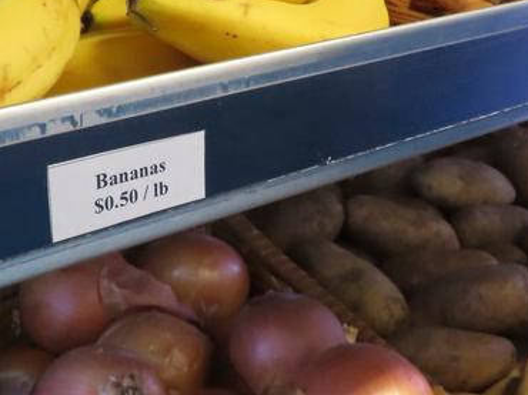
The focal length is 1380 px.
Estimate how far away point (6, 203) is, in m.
0.458
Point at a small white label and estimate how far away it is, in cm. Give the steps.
Pixel: (124, 186)
Endpoints: (47, 210), (203, 158)
Size in the image = √((203 − 47)² + (210 − 158)²) = 164 px
Real size ≈ 5.7 cm
Depth = focal length × real size ÷ size in the image = 1380 × 5.7 ÷ 164 = 48.0 cm
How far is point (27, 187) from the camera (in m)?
0.461
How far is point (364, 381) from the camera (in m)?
0.700
